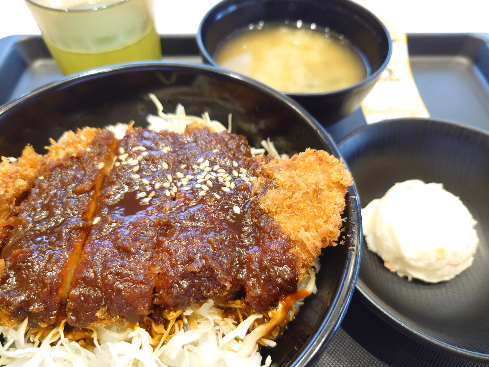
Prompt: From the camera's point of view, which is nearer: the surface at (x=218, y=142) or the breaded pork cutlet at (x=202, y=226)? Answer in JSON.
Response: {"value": "breaded pork cutlet at (x=202, y=226)"}

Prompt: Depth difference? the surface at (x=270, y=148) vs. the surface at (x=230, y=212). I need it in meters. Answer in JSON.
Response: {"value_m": 0.043}

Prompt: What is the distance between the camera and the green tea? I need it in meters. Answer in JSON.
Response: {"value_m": 0.223}

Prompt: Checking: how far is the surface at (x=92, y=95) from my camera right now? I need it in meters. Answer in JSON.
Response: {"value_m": 0.195}

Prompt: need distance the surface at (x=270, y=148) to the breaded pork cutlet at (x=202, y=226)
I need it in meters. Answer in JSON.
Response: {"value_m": 0.068}

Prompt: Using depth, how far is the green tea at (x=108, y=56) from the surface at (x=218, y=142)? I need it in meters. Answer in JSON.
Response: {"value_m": 0.094}

